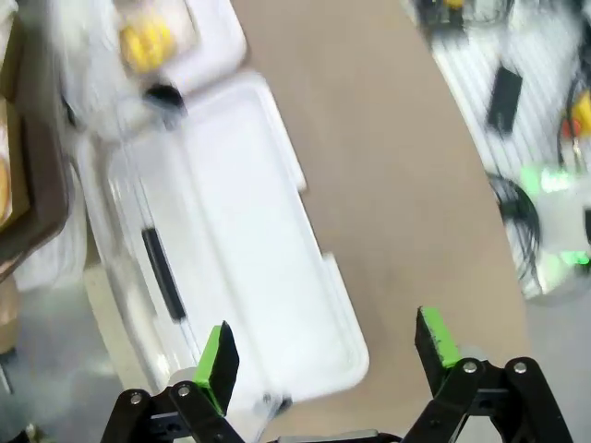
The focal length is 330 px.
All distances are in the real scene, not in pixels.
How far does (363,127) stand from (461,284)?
264 millimetres

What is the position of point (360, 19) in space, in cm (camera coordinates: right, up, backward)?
(10.3, 32.0, -44.5)

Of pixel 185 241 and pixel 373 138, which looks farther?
pixel 185 241

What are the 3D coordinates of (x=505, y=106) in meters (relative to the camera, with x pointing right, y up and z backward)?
(0.408, 0.231, -0.529)

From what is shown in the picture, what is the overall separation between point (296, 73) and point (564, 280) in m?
0.636

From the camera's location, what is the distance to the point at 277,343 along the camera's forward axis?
0.468 metres

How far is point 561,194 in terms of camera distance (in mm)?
445

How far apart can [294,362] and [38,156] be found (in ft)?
1.390

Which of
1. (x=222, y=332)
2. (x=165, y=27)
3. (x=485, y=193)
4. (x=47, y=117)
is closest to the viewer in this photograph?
(x=222, y=332)

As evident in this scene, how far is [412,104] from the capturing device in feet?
1.442

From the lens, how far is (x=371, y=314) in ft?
1.492

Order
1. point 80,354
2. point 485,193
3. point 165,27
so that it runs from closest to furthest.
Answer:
point 485,193, point 165,27, point 80,354

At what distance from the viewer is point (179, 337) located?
496 millimetres

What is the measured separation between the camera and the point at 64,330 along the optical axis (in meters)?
1.558

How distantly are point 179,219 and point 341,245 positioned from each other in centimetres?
24.9

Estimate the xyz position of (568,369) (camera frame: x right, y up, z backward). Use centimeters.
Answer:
(116.0, -60.8, -97.3)

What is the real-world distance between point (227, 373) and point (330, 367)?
36.2 centimetres

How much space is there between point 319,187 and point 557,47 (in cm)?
65.6

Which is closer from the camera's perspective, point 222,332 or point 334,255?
point 222,332

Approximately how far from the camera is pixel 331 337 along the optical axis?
0.451 metres

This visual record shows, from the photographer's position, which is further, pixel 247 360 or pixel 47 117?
pixel 247 360

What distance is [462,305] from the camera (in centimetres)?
43.2

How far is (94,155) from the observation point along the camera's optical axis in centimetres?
50.2
